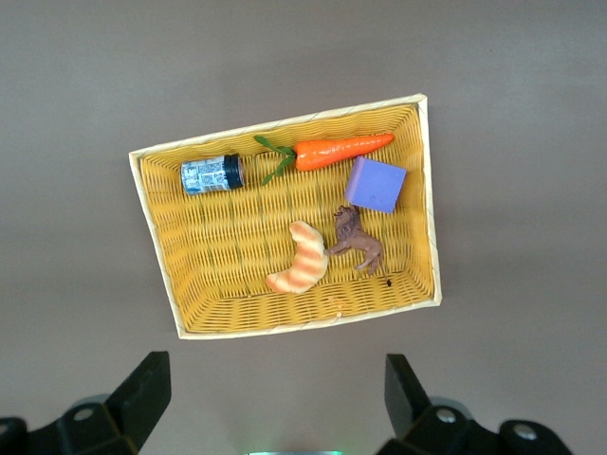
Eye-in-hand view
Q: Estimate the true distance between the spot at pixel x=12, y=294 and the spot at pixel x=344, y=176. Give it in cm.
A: 56.6 cm.
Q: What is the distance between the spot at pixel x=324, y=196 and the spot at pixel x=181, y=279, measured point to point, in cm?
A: 24.7 cm.
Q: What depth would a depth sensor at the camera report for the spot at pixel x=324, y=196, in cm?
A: 54.8 cm.
